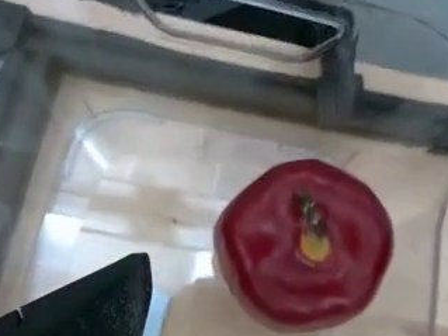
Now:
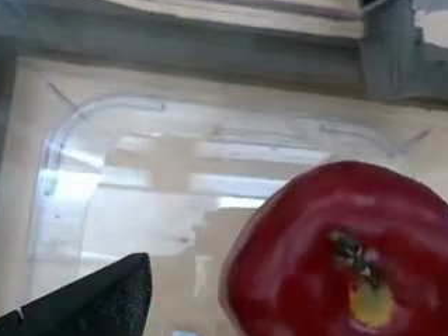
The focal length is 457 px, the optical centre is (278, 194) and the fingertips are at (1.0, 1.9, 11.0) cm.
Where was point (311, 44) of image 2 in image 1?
[280, 82]
